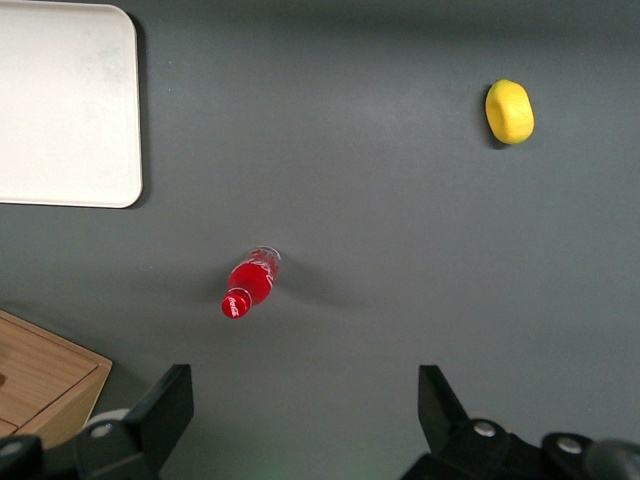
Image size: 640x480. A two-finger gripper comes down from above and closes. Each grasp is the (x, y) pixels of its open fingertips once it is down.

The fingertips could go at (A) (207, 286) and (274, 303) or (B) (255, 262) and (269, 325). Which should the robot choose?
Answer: A

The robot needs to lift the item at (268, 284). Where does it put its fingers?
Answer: [[213, 273], [272, 309]]

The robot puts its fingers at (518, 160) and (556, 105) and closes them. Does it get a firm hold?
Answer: No

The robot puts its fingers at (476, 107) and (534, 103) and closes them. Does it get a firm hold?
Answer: Yes

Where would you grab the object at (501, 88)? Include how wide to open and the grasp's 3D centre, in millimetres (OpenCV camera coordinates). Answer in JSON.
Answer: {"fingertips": [[486, 137], [523, 82]], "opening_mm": 83, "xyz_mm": [238, -172, 506]}

